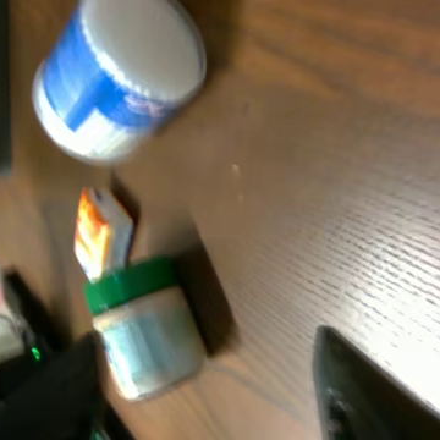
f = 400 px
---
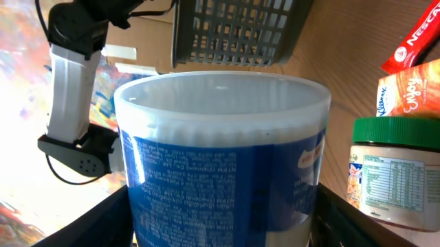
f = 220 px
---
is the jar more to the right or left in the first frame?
left
